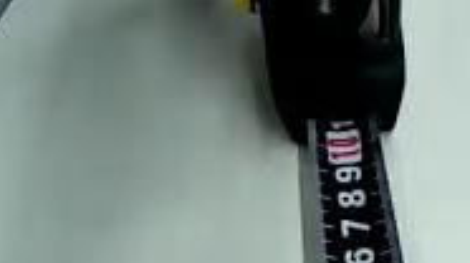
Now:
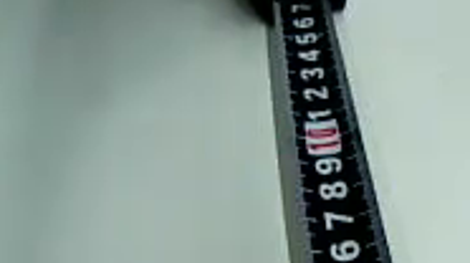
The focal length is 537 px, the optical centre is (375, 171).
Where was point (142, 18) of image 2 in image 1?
[150, 111]
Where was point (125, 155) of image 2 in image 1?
out of view
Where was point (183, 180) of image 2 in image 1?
out of view
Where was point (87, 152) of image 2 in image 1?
out of view
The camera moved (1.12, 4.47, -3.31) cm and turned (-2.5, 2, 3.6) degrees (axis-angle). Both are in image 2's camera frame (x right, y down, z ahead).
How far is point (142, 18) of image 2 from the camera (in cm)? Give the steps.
Match in image 1: (150, 111)
Lens distortion: too large to triangulate
Estimated depth ≈ 22.6 cm
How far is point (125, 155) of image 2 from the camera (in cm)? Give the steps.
Match in image 1: out of view, so can't triangulate
Estimated depth ≈ 17.9 cm
